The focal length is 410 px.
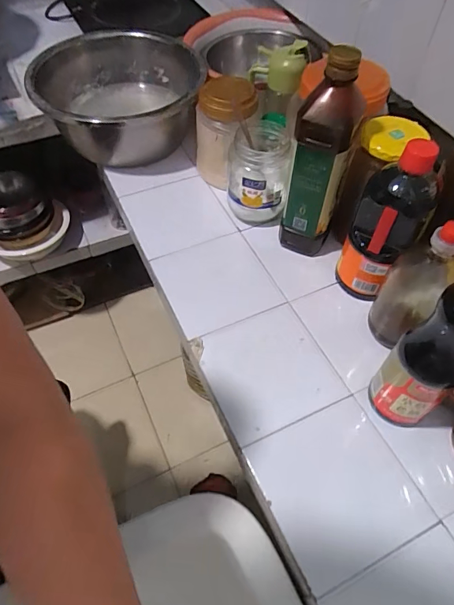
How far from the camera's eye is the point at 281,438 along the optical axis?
46.4 cm

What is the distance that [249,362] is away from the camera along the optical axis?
20.39 inches

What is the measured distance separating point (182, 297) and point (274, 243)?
6.82 inches

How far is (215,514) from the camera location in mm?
450

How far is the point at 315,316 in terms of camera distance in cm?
55.7

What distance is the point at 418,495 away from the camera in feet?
1.43

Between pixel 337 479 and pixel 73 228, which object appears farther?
pixel 73 228

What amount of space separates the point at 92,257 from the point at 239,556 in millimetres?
869

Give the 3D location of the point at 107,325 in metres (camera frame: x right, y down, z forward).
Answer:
(-0.393, 0.077, 1.356)

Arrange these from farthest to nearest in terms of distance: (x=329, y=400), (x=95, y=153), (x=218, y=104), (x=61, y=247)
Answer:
(x=61, y=247) > (x=95, y=153) > (x=218, y=104) > (x=329, y=400)

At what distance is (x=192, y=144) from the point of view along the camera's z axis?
0.72 meters

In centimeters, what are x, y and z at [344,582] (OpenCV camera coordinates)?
(11.0, 26.3, 38.8)

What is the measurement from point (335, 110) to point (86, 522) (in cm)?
46.7

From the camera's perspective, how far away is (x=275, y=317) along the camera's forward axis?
0.56m

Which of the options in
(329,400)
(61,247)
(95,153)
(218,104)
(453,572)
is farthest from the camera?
(61,247)

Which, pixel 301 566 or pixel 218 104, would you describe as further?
pixel 218 104

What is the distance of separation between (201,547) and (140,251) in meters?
0.39

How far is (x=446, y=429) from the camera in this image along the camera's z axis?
47.0 cm

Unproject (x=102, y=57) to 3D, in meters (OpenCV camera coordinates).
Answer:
(-0.241, -0.475, 0.802)

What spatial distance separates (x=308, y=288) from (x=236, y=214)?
0.17m

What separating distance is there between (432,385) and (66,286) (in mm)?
1134

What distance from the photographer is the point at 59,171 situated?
1.14 m

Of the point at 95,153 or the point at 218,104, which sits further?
the point at 95,153
